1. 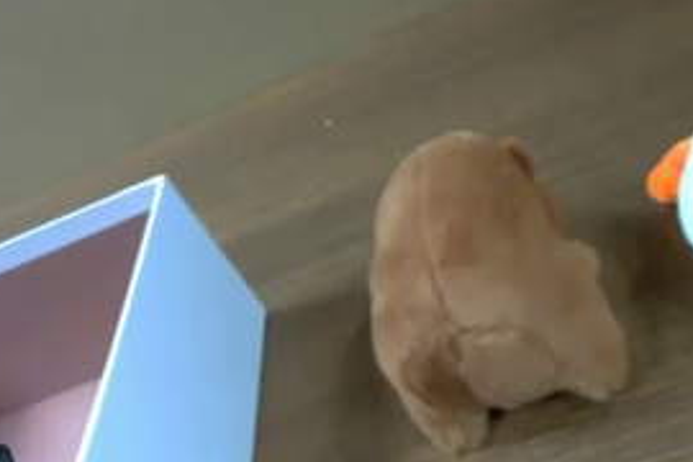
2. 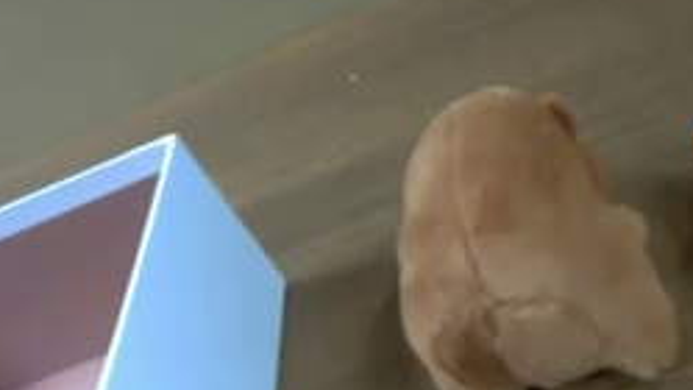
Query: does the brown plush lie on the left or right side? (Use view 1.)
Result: Right
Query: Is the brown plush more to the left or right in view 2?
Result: Right
